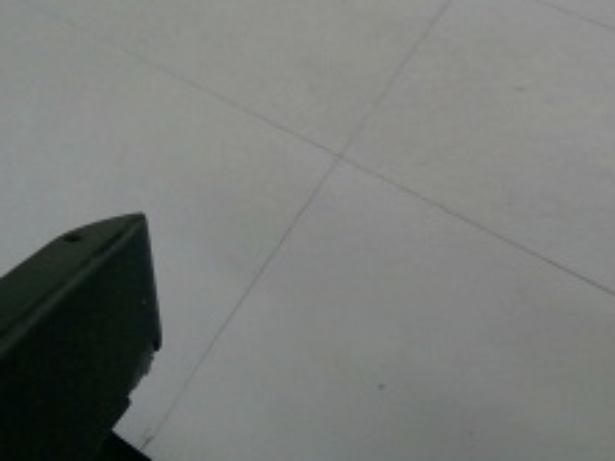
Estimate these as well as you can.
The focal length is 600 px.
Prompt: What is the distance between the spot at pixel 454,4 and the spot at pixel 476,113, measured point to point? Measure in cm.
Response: Close to 5 cm.

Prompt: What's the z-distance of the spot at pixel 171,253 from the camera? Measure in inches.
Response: Roughly 8 in.

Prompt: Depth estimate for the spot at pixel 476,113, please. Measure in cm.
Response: Maybe 20 cm.

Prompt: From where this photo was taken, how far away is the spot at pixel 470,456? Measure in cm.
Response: The camera is 16 cm from the spot at pixel 470,456.

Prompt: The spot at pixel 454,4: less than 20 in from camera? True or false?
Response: True

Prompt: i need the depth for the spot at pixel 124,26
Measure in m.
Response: Estimated at 0.25 m.

